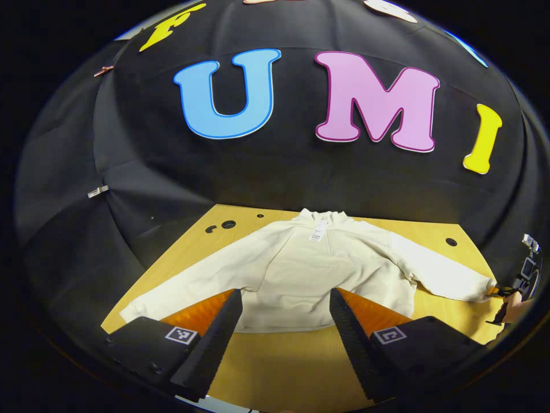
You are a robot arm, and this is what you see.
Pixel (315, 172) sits 530 mm from the camera.
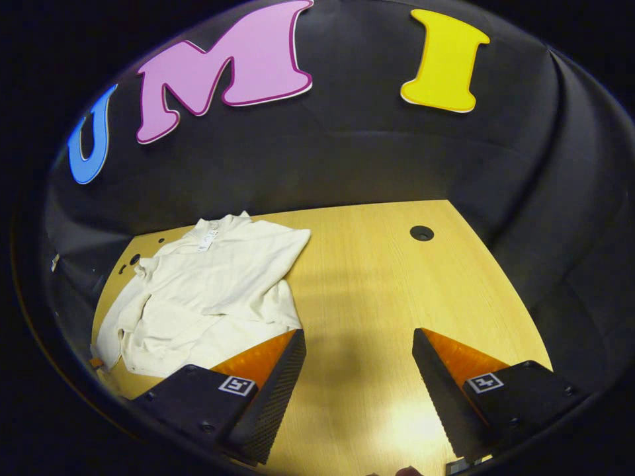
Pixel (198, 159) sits 382 mm from the camera.
